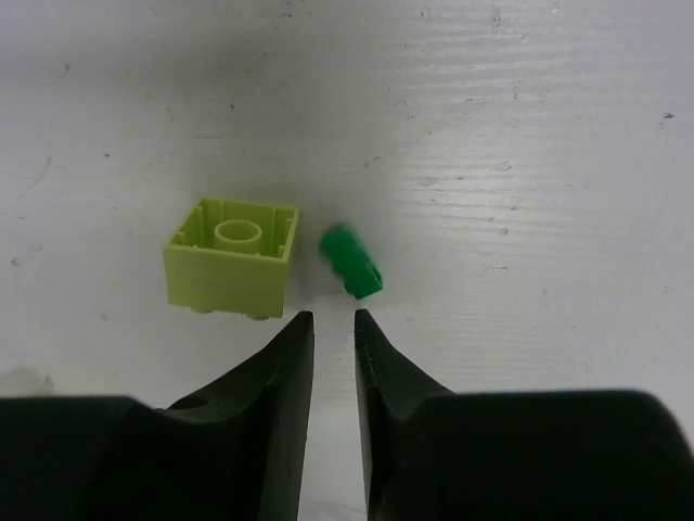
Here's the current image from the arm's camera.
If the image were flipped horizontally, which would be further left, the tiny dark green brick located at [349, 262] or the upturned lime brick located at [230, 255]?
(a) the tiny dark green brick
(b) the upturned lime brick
a

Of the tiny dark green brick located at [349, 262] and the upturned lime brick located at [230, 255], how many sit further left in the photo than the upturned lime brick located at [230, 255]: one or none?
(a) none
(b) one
a

